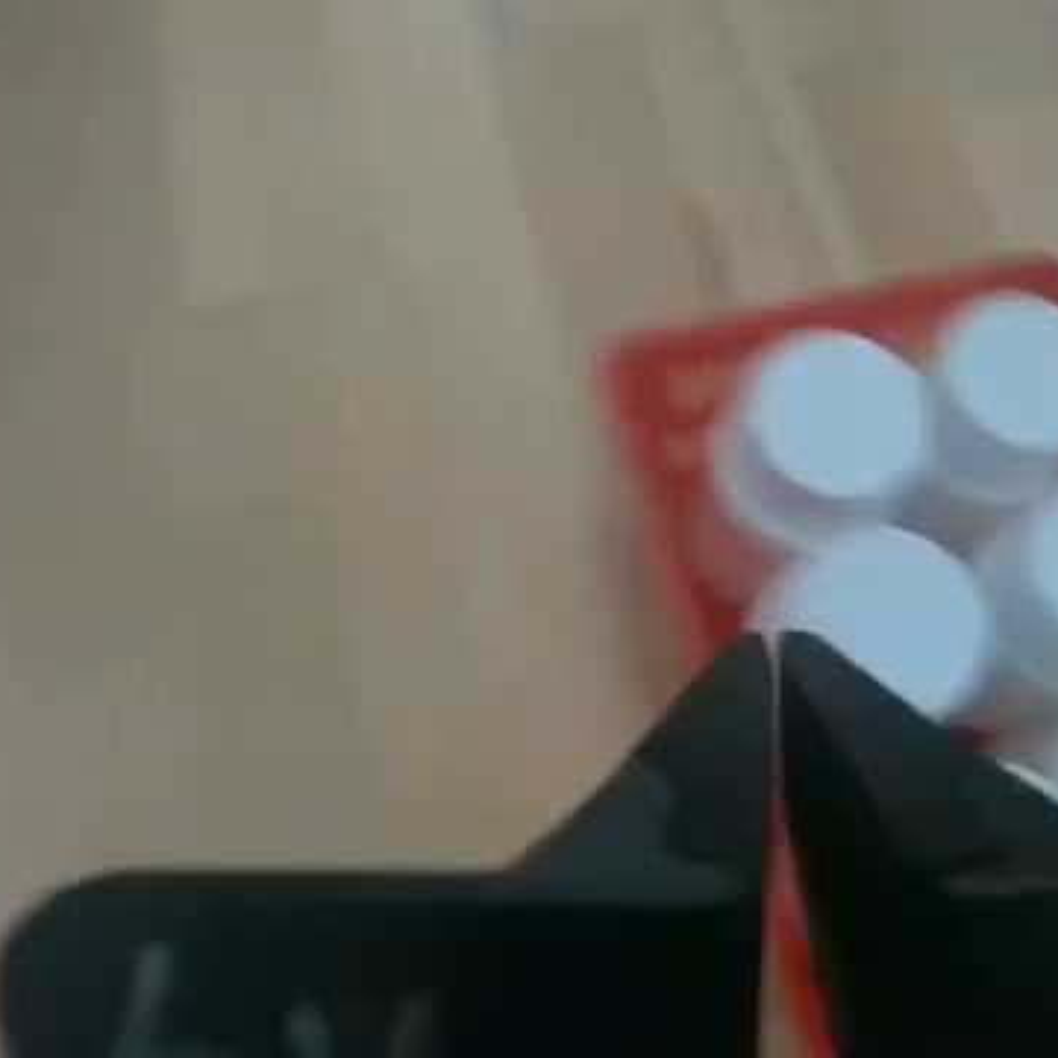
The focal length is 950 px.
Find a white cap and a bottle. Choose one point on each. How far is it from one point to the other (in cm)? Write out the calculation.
White cap: at (886, 598), depth ≈ 16.3 cm
Bottle: at (821, 436), depth ≈ 17.3 cm
Difference across the image ≈ 3.0 cm
Depth difference = 17.3 − 16.3 = 1.0 cm
Distance = √(difference across the image² + depth difference²) = √(3.0² + 1.0²) = 3.2 cm
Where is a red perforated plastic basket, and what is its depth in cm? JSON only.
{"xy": [671, 377], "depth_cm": 20.3}
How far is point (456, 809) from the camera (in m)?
0.210
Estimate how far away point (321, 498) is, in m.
0.232
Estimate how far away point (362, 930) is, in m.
0.033
